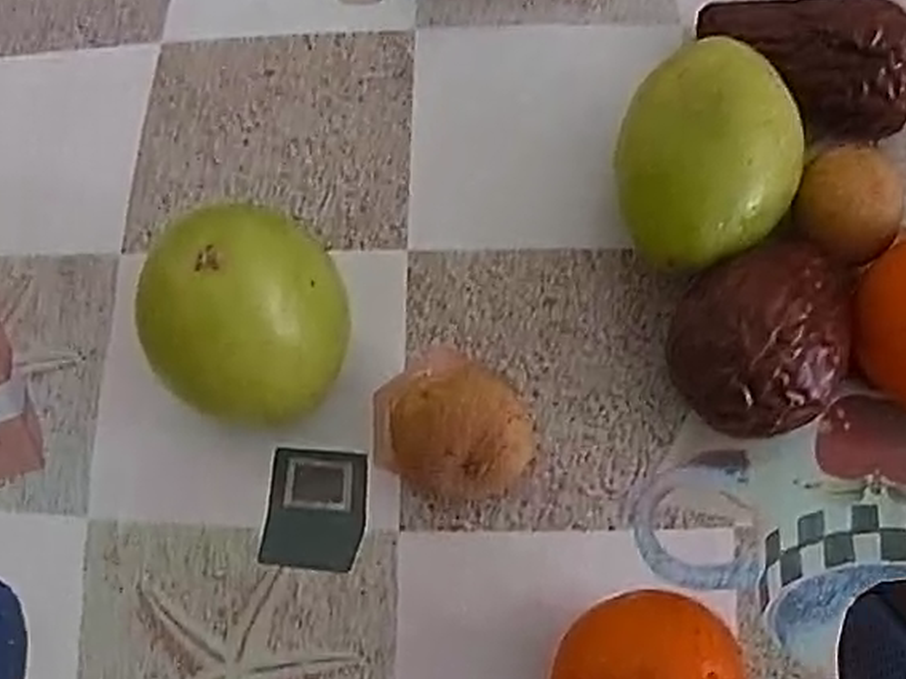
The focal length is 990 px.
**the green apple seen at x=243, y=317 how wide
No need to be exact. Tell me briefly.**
Roughly 4 centimeters.

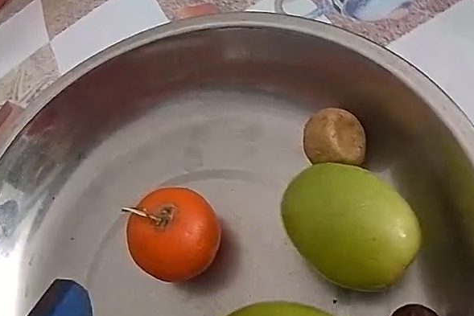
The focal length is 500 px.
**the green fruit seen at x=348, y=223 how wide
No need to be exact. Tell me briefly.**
Roughly 5 centimeters.

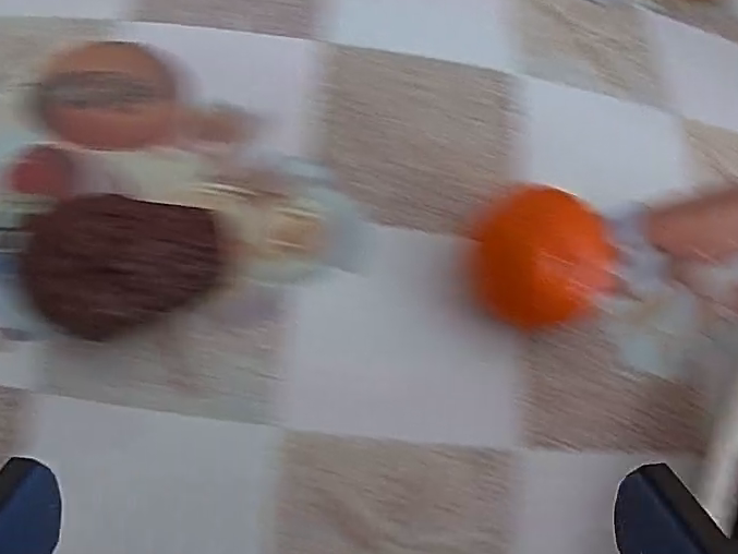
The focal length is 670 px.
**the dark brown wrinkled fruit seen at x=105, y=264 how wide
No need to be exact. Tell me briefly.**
Roughly 3 centimeters.

